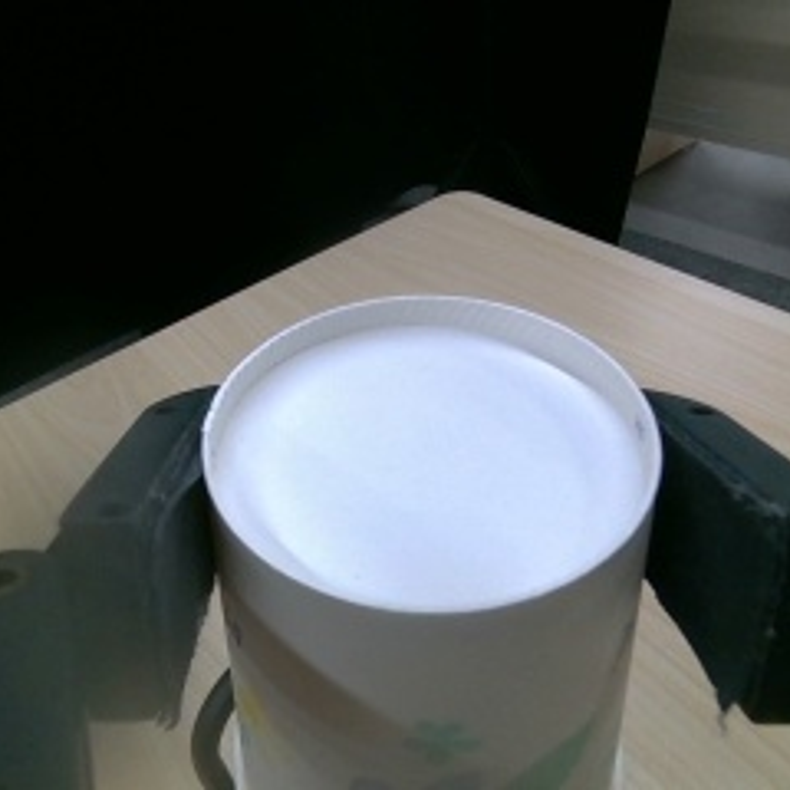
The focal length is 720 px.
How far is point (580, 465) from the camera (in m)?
0.085
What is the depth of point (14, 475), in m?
0.408
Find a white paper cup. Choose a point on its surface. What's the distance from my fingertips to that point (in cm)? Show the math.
Where the fingertips would meet: at (417, 436), depth ≈ 11.2 cm
White paper cup: at (432, 452), depth ≈ 8.7 cm
Forward = object depth − fingertip depth = 8.7 − 11.2 = -2.5 cm
Right of the fingertips ≈ 0.0 cm
Down from the fingertips ≈ 0.1 cm
Straight-line distance = √(forward² + right² + down²) = √((-2.5)² + 0.0² + 0.1²) = 2.5 cm
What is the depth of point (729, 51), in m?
1.462
